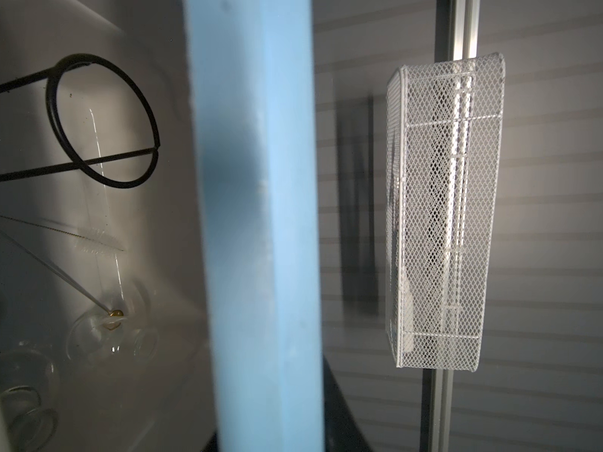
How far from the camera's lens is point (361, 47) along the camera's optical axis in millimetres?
406

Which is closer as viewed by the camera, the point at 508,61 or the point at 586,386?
the point at 508,61

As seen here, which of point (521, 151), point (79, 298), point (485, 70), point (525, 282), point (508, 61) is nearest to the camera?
point (79, 298)

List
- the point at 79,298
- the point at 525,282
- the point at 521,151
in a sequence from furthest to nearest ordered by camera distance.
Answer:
the point at 525,282 > the point at 521,151 > the point at 79,298

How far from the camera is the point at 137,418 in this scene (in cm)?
21.1

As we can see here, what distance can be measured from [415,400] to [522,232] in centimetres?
37.1

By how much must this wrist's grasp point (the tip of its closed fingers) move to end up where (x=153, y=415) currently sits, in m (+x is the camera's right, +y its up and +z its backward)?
(-0.122, -0.104, -0.120)

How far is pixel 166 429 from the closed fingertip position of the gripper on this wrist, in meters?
0.185

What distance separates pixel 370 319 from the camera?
0.520 m

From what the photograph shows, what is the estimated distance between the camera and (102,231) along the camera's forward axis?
0.288m

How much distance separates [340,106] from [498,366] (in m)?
0.531

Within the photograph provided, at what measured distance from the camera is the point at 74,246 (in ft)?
0.838

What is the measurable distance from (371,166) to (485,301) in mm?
305

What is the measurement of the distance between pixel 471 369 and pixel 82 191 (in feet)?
1.773

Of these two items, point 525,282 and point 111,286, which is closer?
point 111,286

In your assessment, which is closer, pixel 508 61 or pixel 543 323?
pixel 508 61

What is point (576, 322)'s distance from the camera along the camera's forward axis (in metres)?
0.454

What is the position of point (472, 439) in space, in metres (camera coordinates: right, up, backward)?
(0.345, -0.404, -0.544)

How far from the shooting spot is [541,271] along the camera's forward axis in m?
0.443

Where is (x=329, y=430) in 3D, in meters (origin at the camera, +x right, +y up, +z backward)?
(0.007, -0.048, -0.065)

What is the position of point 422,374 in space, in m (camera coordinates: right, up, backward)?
(0.240, -0.280, -0.530)

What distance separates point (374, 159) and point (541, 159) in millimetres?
243

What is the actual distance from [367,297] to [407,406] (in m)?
0.246

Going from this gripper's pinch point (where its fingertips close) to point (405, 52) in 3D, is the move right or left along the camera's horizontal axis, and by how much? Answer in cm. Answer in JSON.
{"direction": "right", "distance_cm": 16.6}

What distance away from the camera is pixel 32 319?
0.218 meters

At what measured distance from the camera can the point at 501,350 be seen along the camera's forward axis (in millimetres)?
489

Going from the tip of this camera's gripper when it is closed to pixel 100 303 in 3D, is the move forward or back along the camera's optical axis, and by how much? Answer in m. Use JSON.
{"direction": "forward", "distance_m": 0.187}
